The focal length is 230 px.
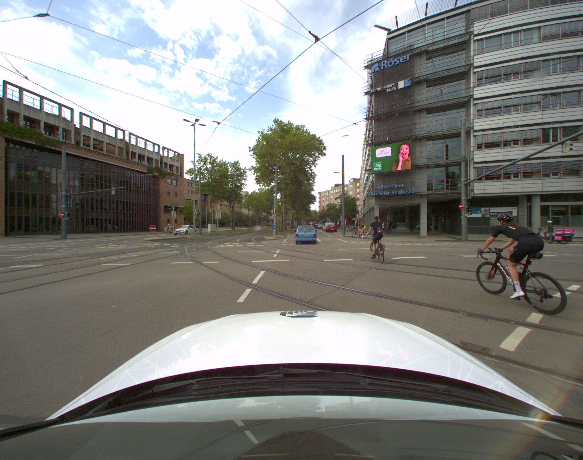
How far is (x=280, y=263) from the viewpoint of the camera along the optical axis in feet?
30.5

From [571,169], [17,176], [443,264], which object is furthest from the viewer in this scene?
[17,176]

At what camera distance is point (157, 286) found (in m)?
5.99

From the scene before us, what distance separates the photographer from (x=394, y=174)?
27.6 meters

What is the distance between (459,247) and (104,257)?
65.8 feet

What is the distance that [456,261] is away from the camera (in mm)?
9028

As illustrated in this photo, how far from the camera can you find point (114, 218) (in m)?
40.3

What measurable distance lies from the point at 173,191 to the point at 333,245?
5357 cm

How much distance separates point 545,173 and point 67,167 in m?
59.4

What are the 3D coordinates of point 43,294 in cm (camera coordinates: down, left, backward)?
(145, 570, -542)

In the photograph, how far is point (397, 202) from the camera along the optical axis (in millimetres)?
27543

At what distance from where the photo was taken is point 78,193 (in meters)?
35.8

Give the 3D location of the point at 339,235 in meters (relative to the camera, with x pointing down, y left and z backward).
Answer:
(0.75, -6.83, -32.29)

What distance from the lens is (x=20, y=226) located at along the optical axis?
31.3m

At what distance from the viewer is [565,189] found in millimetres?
20930

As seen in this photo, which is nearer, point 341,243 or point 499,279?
point 499,279

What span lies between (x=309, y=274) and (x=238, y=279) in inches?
83.7

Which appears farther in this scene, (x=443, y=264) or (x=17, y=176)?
(x=17, y=176)

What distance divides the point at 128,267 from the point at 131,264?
3.40ft

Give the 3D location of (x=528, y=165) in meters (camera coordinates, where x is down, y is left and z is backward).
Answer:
(-6.17, -23.01, -21.67)

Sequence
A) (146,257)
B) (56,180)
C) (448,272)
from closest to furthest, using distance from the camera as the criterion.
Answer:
(448,272)
(146,257)
(56,180)

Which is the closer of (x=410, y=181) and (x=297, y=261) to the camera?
(x=297, y=261)

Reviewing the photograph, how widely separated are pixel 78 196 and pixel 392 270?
4623 cm
